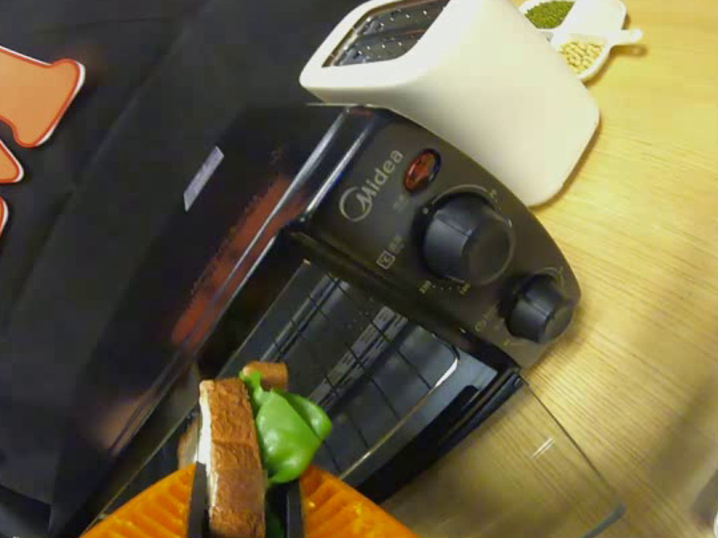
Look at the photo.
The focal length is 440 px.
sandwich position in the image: (236, 481)
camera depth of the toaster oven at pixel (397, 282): 0.152 metres
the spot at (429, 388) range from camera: 0.256 metres
